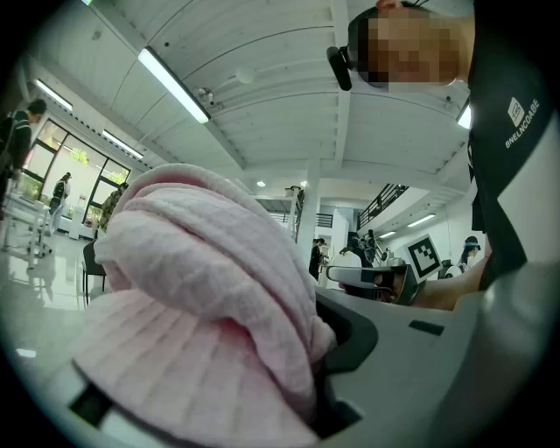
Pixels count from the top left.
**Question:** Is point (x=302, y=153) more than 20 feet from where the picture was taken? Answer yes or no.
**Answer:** no

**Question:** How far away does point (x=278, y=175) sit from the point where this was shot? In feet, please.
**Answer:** 9.7

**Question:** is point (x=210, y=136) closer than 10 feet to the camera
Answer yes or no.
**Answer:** yes

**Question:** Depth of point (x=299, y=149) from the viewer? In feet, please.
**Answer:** 7.9

